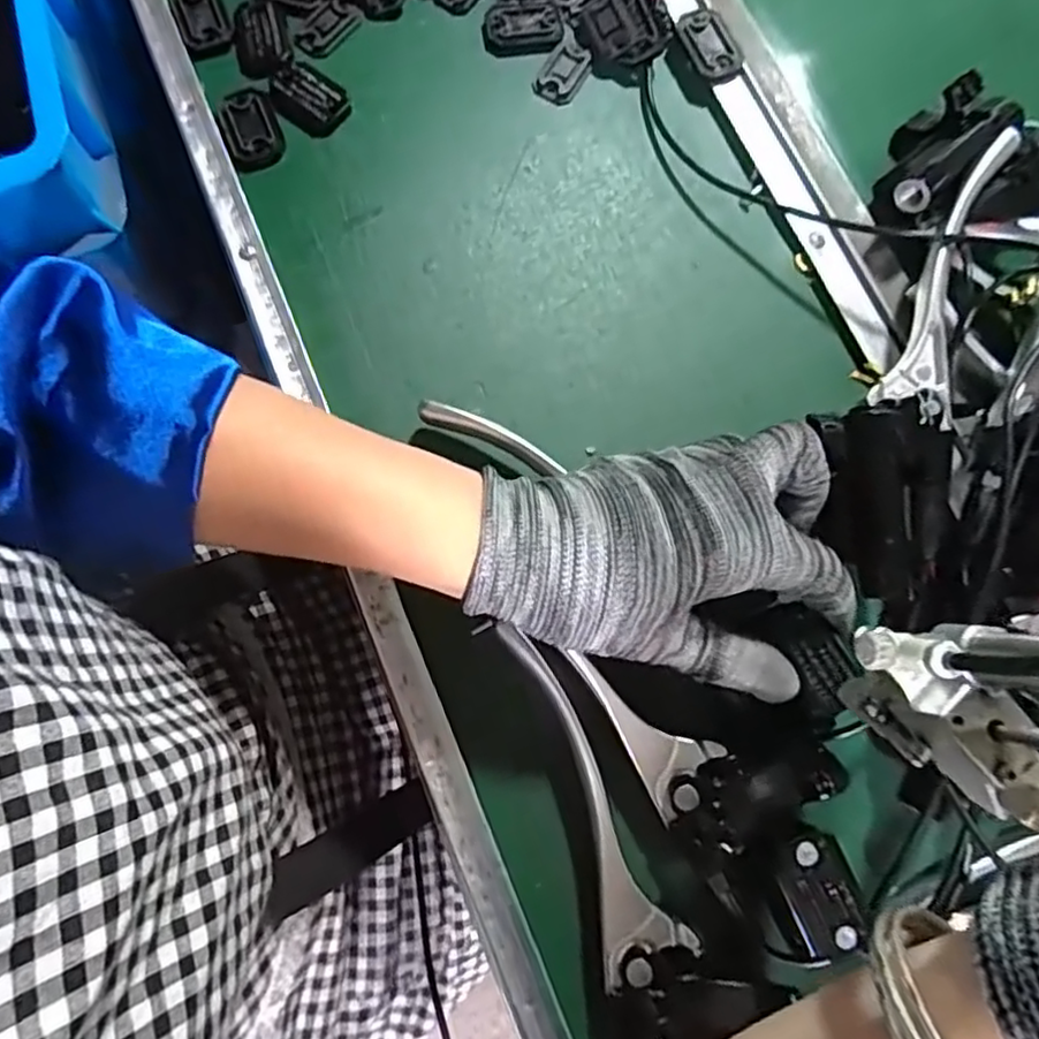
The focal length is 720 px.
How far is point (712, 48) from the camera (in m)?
0.378
